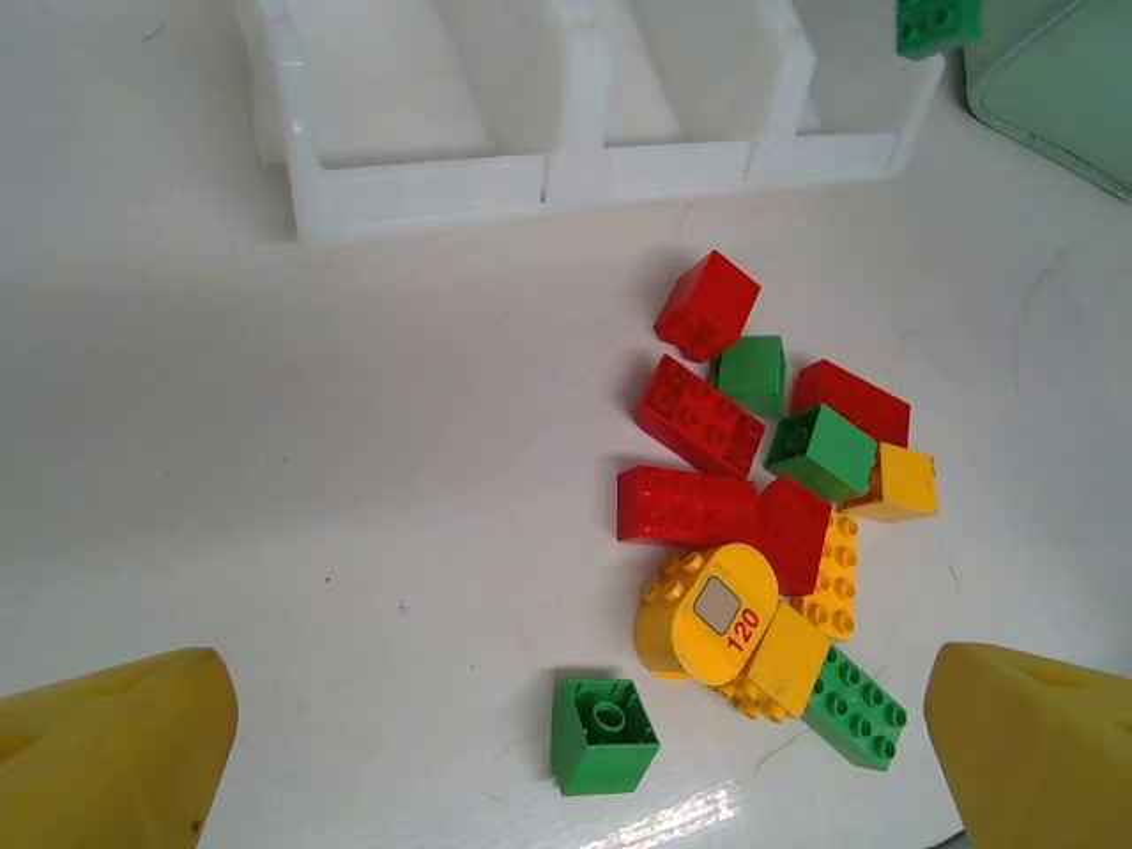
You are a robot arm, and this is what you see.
I'm curious how wide the red plastic brick near column 704, row 313 is. Reply in plain English.
The red plastic brick near column 704, row 313: about 1.6 inches.

Looking at the square green brick near column 604, row 738, how wide is it? Reply in plain English.
Around 1.6 inches, I'd say.

Which object, the red plastic brick near column 704, row 313 or the square green brick near column 604, row 738, has more distance to the camera? Reply in plain English.
The red plastic brick is deeper.

